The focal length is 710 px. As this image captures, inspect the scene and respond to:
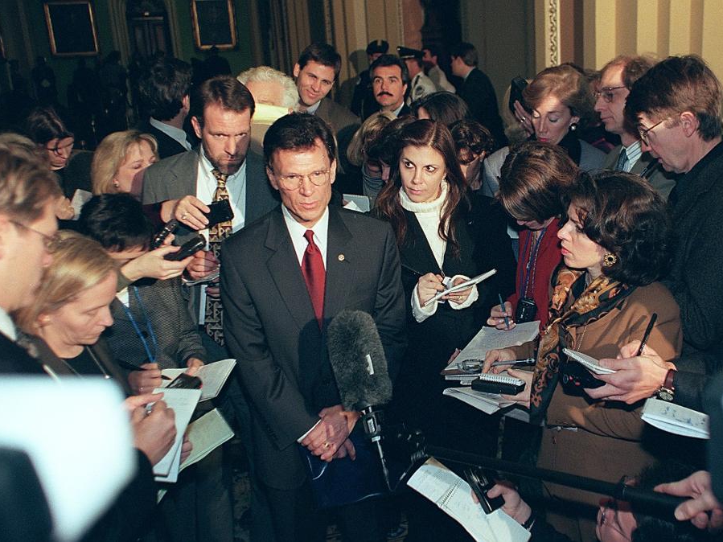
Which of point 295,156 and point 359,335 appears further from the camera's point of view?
point 295,156

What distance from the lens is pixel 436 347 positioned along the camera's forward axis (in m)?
3.02

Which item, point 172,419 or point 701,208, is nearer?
point 172,419

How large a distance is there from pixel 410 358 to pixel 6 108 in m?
6.06

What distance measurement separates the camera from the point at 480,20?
800cm

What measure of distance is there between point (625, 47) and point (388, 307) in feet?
9.88

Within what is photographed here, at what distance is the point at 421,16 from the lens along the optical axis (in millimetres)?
10092

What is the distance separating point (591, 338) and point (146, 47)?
1772cm

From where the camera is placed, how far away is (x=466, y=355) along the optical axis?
2.64 metres

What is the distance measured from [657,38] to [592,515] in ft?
10.4

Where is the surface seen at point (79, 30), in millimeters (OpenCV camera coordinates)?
(-6834, -5813, 17286)

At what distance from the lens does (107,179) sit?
3531 mm

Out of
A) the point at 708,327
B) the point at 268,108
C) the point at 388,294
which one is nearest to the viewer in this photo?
the point at 708,327

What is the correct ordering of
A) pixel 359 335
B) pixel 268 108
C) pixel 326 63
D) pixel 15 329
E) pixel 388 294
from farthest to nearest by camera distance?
pixel 326 63 > pixel 268 108 > pixel 388 294 > pixel 359 335 > pixel 15 329

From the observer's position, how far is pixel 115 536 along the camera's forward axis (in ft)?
5.13

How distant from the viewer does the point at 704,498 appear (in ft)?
5.32

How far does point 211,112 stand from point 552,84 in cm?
178

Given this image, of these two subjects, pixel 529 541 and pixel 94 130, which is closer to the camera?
pixel 529 541

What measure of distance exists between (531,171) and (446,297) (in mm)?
612

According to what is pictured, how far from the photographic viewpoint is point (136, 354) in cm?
271

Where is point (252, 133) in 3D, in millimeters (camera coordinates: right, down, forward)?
(-597, -754, 3916)

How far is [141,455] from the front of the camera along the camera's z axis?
170 centimetres

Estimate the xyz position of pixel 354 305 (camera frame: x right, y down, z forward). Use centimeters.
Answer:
(-3, 12, 259)
